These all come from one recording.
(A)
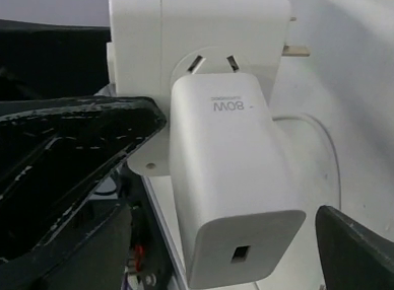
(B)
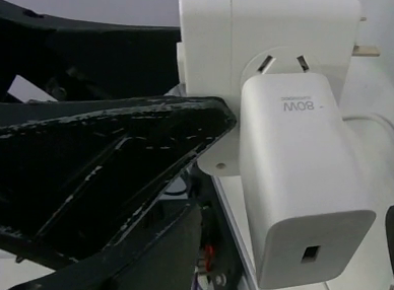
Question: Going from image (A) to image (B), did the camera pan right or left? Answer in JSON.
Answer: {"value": "left"}

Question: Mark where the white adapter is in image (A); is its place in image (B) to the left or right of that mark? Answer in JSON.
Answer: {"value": "right"}

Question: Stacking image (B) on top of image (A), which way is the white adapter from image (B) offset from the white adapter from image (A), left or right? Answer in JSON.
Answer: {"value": "right"}

